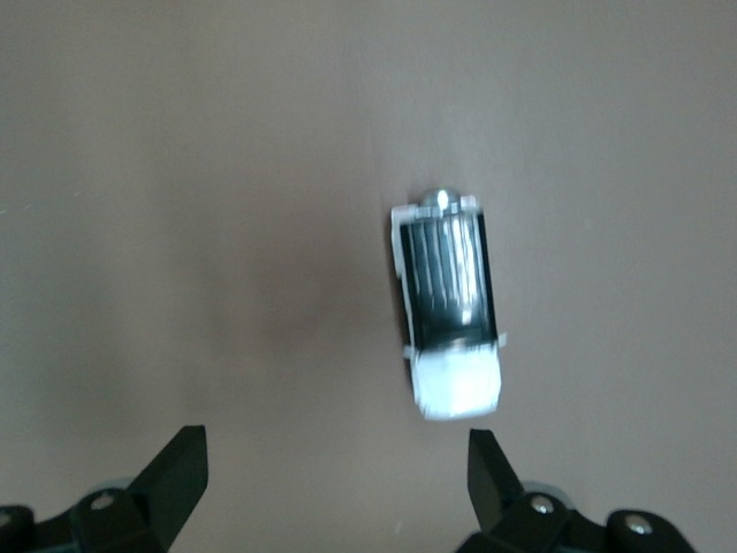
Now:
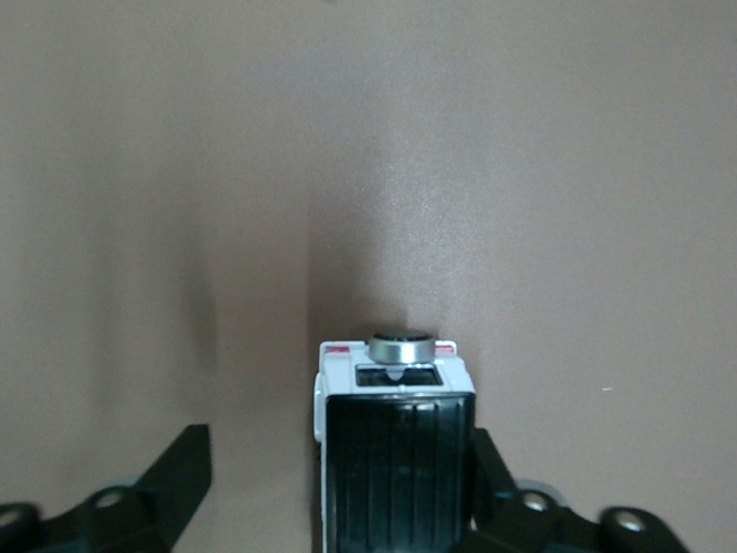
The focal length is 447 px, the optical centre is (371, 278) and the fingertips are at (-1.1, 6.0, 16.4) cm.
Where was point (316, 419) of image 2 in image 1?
[395, 257]
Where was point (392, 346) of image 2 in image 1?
[434, 201]
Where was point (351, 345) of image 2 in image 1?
[410, 206]
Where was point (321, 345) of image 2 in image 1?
[392, 211]
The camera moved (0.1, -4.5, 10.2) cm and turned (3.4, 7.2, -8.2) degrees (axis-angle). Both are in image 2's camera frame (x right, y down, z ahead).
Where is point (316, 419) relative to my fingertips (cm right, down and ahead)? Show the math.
Match in image 1: (395, 257)
Lens distortion: small
With the camera's turn undone = (395, 257) rotated by (-3.4, -7.2, 8.2) degrees = (340, 283)
Disparity in y = 283 - 419 = -136 px
Pixels from centre = 283 - 278 = 5 px
Depth = (focal length · move down - pixels from centre · move ahead) / disparity = (447 · (-4.5) - 5 · 10.2) / (-136) = (-2011.5 - 51) / (-136) = -2062.5 / (-136) = 15.2 cm
Right of the camera = (x - centre x) · depth / focal length = (316 - 371) · 15.2 / 447 = -1.9 cm
Down from the camera = (y - centre y) · depth / focal length = (419 - 278) · 15.2 / 447 = 4.8 cm
Offset = (right, down, depth) - fingertips = (-1.9, 4.8, 15.2) - (-1.1, 6.0, 16.4) = (-0.8, -1.2, -1.2) cm
Between the fingers? maybe
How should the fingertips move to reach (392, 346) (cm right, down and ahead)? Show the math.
Match in image 1: (434, 201)
Lens distortion: small
With the camera's turn undone = (434, 201) rotated by (-3.4, -7.2, 8.2) degrees = (386, 234)
Disparity in y = 234 - 346 = -112 px
Pixels from centre = 234 - 278 = -44 px
Depth = (focal length · move down - pixels from centre · move ahead) / disparity = (447 · (-4.5) - (-44) · 10.2) / (-112) = (-2011.5 - (-448.8)) / (-112) = -1562.7 / (-112) = 14.0 cm
Right of the camera = (x - centre x) · depth / focal length = (392 - 371) · 14.0 / 447 = 0.7 cm
Down from the camera = (y - centre y) · depth / focal length = (346 - 278) · 14.0 / 447 = 2.1 cm
Offset = (right, down, depth) - fingertips = (0.7, 2.1, 14.0) - (-1.1, 6.0, 16.4) = (1.8, -3.9, -2.4) cm
Between the fingers? no
